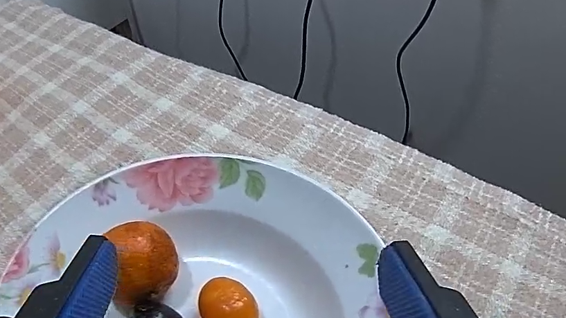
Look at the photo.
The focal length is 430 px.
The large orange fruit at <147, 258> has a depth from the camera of 168 mm.
